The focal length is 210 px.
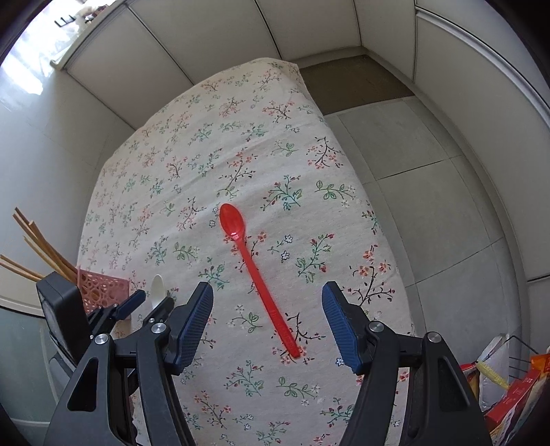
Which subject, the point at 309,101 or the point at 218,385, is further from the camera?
the point at 309,101

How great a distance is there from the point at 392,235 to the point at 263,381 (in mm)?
463

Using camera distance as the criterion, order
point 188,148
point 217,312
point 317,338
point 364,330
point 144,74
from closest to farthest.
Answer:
1. point 364,330
2. point 317,338
3. point 217,312
4. point 188,148
5. point 144,74

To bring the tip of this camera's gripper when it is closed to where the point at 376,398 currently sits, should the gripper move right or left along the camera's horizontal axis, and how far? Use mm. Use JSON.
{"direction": "right", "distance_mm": 30}

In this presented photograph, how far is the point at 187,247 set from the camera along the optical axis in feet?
0.886

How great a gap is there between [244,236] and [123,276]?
24.7 cm

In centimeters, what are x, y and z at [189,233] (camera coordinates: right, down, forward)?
(-10.8, 0.3, 27.4)

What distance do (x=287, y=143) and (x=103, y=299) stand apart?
0.357m

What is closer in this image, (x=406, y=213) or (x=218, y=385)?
(x=218, y=385)

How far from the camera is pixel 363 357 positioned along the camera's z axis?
0.063 meters

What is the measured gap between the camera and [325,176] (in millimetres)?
231

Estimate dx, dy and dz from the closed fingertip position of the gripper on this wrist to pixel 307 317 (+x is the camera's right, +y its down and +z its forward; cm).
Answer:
(3.7, 4.9, 6.7)

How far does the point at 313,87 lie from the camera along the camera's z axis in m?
0.729

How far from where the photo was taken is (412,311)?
16.00 inches

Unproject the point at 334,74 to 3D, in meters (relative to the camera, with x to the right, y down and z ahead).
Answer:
(0.298, -0.707, 0.720)

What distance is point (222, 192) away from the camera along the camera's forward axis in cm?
28.2

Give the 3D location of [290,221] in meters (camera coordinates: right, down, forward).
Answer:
(0.024, -0.011, 0.231)

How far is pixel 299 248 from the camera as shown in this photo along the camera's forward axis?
0.721ft

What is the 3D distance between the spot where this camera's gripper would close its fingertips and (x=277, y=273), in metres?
0.091

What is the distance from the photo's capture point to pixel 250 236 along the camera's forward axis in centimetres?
24.1

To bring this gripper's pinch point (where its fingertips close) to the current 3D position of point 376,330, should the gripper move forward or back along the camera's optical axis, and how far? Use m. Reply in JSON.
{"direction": "back", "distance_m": 0.058}

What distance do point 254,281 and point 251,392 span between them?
0.134 metres

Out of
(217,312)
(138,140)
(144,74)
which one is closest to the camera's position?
(217,312)

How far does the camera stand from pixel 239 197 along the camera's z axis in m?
0.262

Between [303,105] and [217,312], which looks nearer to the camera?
[217,312]

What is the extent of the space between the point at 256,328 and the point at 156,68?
3.307ft

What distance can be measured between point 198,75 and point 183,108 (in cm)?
53.3
